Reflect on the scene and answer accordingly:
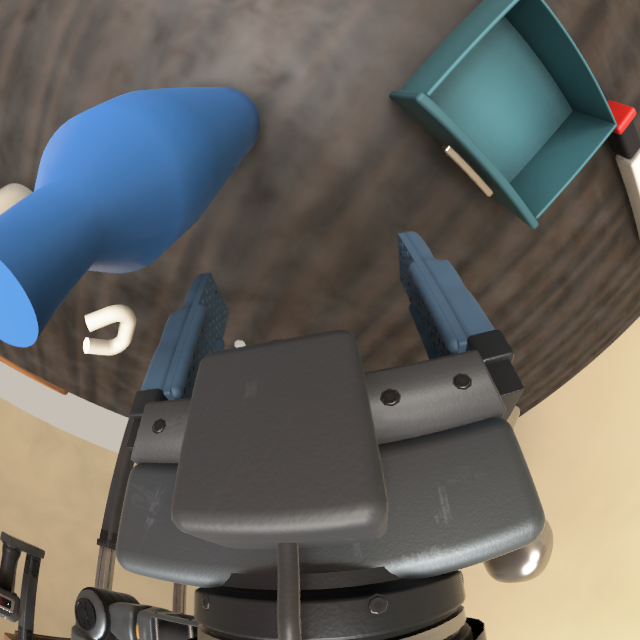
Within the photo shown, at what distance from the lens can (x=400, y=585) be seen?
37 mm

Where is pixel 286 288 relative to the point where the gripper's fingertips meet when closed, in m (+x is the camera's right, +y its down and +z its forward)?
(-0.027, -0.008, 0.154)

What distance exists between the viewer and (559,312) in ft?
1.184

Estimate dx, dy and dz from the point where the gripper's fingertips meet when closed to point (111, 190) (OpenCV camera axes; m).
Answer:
(-0.044, -0.008, -0.097)

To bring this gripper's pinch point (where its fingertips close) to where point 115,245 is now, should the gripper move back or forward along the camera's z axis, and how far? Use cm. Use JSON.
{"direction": "back", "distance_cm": 8.9}

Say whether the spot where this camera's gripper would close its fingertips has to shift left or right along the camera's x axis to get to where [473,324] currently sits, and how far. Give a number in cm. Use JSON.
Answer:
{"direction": "right", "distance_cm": 5.6}

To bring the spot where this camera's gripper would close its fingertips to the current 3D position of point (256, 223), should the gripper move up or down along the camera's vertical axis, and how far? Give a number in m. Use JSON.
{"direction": "up", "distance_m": 0.061}

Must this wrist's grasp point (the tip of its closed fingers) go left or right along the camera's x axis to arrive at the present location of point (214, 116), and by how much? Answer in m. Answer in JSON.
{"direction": "left", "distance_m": 0.035}

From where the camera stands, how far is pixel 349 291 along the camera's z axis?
317 mm

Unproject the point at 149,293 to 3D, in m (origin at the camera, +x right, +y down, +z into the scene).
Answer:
(-0.184, -0.029, 0.300)

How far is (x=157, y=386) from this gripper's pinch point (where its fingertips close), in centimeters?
9.1

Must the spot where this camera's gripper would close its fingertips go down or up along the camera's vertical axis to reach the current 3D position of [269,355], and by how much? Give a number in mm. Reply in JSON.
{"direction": "down", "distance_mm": 30}

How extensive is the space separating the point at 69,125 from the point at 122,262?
1.79 inches

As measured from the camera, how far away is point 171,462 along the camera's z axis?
2.57 inches

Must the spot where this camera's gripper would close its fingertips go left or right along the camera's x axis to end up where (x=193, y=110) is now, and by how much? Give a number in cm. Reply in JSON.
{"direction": "left", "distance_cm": 3.7}

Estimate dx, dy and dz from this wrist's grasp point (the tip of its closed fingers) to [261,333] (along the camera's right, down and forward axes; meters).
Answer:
(-0.060, 0.039, 0.193)

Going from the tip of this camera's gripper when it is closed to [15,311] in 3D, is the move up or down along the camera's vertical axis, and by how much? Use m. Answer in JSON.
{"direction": "down", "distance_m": 0.022}

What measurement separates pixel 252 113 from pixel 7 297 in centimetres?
19.1

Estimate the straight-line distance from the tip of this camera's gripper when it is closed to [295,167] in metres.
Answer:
0.124

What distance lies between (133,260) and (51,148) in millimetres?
44
